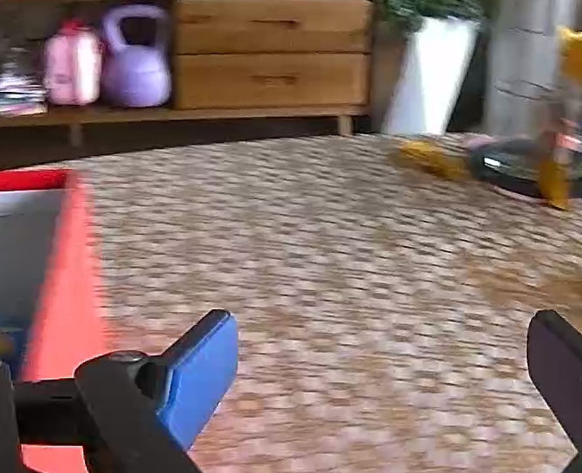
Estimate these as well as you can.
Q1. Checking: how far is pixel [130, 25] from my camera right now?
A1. Around 155.9 cm.

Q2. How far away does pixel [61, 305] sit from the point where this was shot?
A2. Around 23.9 cm.

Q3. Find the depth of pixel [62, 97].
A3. Around 156.5 cm.

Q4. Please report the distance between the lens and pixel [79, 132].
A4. Around 173.6 cm.

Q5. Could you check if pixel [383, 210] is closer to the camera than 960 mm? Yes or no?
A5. Yes.

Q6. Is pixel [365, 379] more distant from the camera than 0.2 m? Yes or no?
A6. Yes.

